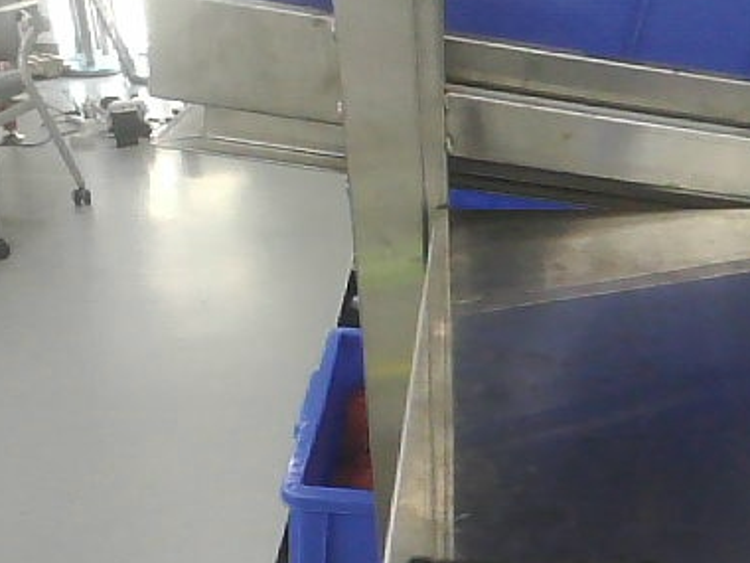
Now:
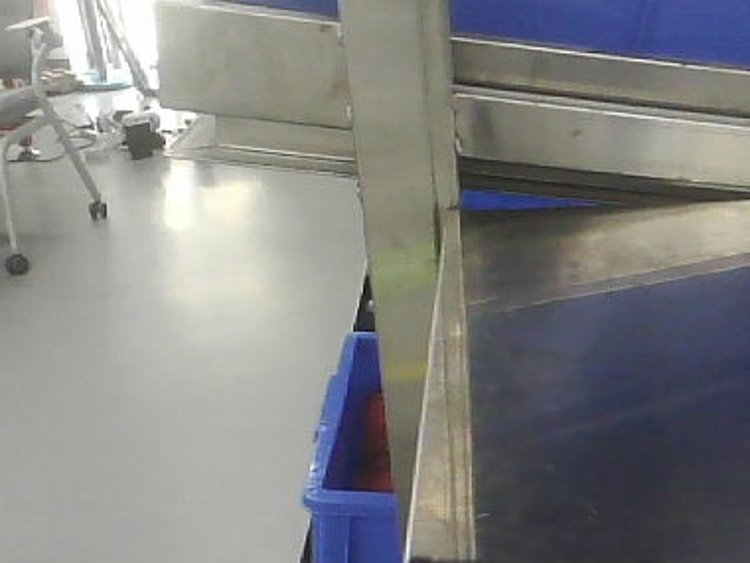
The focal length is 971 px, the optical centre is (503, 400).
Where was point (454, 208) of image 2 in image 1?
[443, 207]
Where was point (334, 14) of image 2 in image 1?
[328, 9]
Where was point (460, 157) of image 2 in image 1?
[451, 156]
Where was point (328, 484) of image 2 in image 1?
[307, 480]
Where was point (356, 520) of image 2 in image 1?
[335, 517]
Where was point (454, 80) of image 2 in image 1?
[447, 79]
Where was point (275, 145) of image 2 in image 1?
[264, 138]
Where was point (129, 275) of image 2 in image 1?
[111, 263]
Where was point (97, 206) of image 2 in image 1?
[81, 193]
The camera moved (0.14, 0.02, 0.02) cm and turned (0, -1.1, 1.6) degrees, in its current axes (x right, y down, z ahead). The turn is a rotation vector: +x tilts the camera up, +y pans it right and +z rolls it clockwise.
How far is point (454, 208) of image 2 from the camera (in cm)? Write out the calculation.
Match in image 1: (443, 207)
Lens distortion: small
Without the rotation = (443, 207) rotated by (0, 1.1, -1.6) degrees = (456, 209)
Disparity in x = 456 - 454 = 2 px, too small to triangulate
Estimated depth ≈ 60.4 cm
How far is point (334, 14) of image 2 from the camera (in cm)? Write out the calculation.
Match in image 1: (328, 9)
Lens distortion: small
Without the rotation = (328, 9) rotated by (0, 1.1, -1.6) degrees = (336, 15)
Disparity in x = 336 - 334 = 2 px, too small to triangulate
Estimated depth ≈ 59.2 cm
